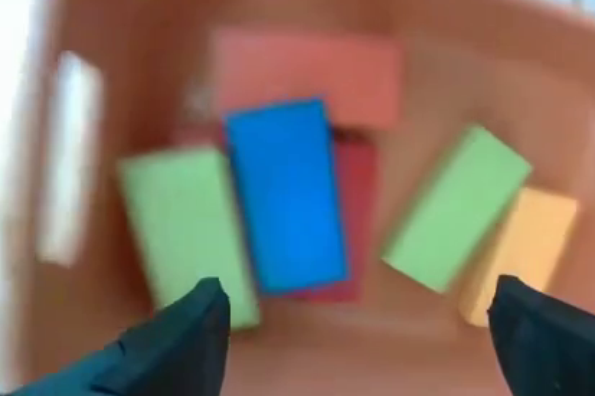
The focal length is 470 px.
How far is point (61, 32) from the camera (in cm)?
8.9
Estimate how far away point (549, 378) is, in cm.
8.3
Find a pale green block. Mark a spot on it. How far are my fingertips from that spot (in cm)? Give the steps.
Where the fingertips would meet: pixel (358, 303), depth ~ 11.0 cm
Pale green block: pixel (479, 179), depth ~ 16.3 cm
Forward = object depth - fingertip depth = 16.3 - 11.0 = 5.3 cm
Right of the fingertips ~ 4.7 cm
Down from the fingertips ~ -3.4 cm
Straight-line distance = sqrt(forward**2 + right**2 + down**2) = sqrt(5.3**2 + 4.7**2 + (-3.4)**2) = 7.9 cm
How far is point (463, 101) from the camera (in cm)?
17.7
